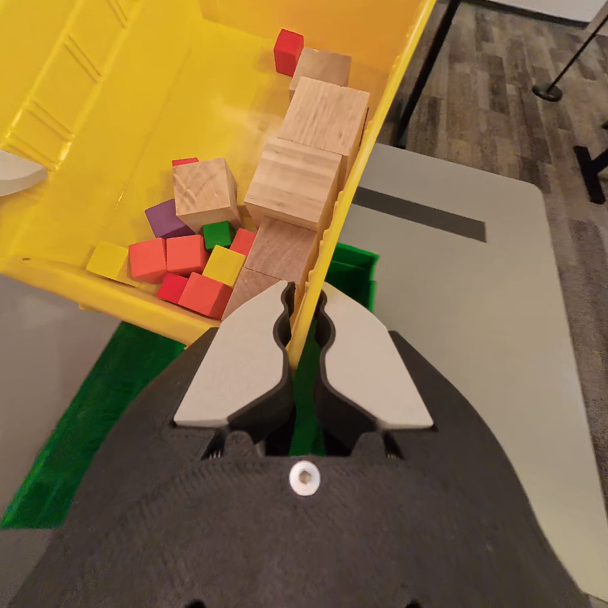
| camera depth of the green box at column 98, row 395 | 20.6 centimeters. |
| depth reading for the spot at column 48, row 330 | 30.8 centimeters. |
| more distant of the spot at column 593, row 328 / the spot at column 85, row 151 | The spot at column 593, row 328. |
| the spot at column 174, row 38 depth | 21.2 centimeters. |
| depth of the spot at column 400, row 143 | 163.5 centimeters. |
